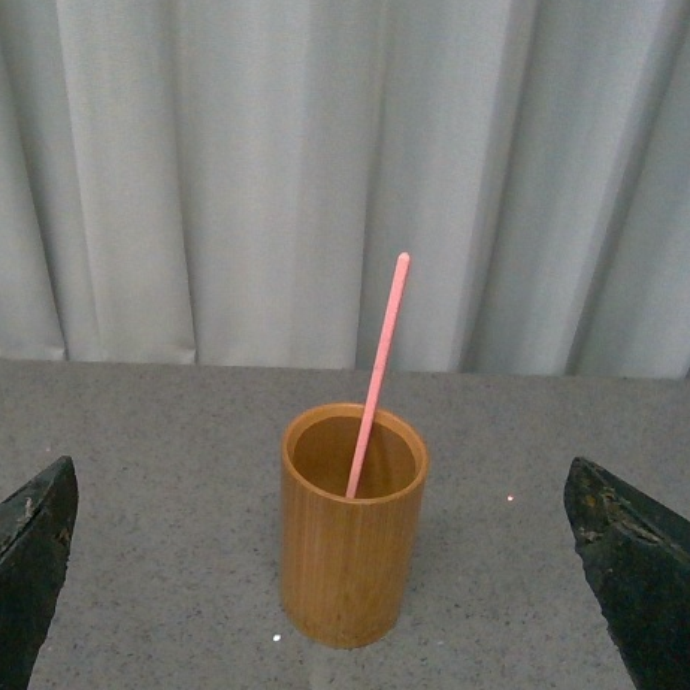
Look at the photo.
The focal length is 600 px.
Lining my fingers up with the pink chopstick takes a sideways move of 3 inches right.
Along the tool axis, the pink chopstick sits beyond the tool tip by 10 inches.
